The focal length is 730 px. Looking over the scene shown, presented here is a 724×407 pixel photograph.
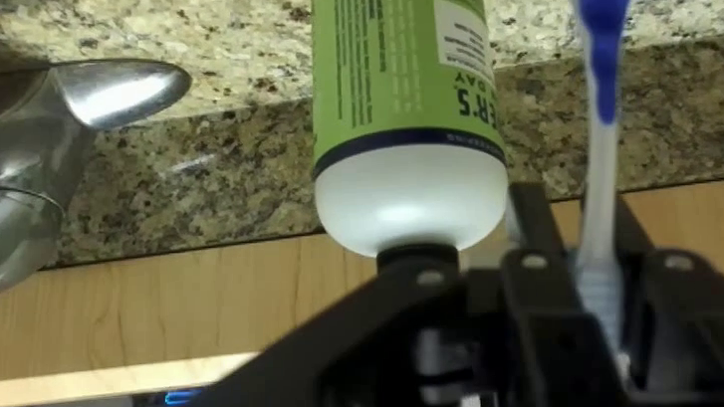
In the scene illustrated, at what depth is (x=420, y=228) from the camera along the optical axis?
25.4 cm

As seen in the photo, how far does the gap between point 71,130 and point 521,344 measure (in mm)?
339

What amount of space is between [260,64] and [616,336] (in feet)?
0.961

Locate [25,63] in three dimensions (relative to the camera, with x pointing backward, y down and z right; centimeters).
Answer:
(-38.2, -7.1, -16.7)

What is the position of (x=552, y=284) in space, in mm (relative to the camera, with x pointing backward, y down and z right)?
(-118, 13, 31)

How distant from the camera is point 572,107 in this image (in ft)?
1.309

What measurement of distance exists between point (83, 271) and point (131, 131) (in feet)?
0.281

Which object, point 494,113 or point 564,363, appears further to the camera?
point 494,113

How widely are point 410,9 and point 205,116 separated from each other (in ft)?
0.684

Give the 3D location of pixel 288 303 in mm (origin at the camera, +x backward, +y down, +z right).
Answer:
(-383, 50, -37)

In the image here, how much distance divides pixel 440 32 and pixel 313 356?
18.5 cm

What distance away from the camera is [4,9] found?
0.344m

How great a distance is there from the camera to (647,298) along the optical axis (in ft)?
0.407

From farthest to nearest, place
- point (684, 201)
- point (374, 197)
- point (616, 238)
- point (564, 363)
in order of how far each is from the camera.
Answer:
point (684, 201) → point (374, 197) → point (616, 238) → point (564, 363)

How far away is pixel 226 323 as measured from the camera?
0.387 m

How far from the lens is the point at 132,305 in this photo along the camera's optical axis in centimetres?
40.7

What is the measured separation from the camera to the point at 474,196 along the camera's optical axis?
253mm

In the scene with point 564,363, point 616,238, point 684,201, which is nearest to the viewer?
point 564,363

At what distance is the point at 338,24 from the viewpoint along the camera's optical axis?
0.272 m

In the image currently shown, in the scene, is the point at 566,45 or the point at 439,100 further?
the point at 566,45

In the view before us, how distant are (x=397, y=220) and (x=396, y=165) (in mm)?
19

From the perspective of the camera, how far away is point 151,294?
40.6 cm

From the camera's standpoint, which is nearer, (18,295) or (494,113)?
(494,113)
